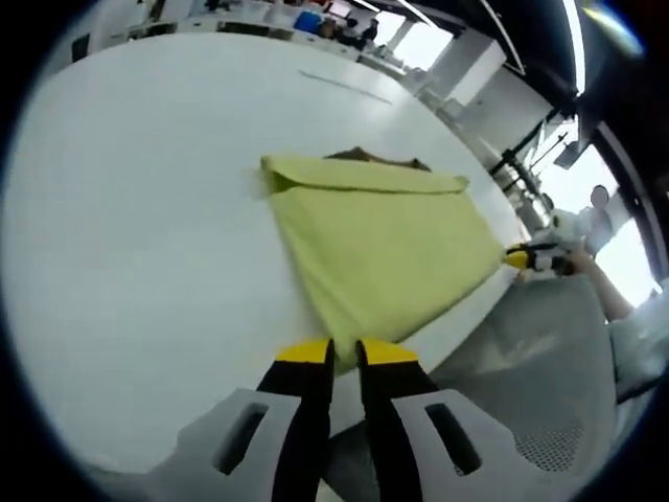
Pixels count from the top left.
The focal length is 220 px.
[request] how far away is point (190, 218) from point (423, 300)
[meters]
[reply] 0.192 meters
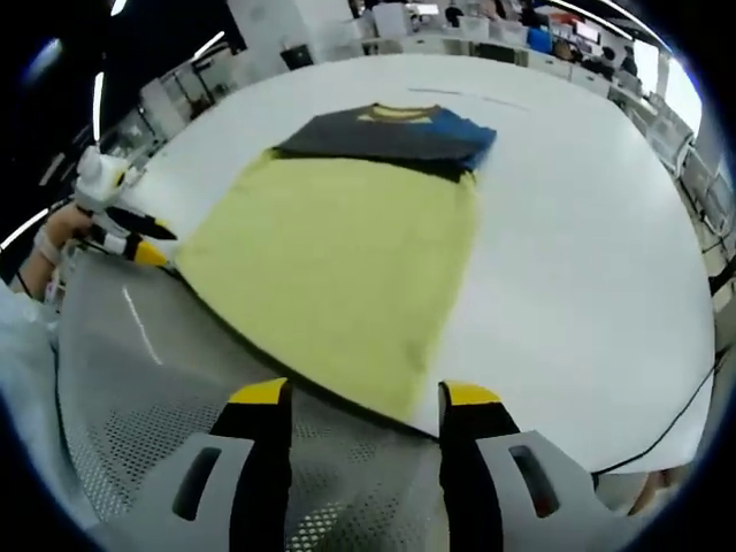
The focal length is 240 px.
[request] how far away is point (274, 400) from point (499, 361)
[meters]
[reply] 0.146 meters
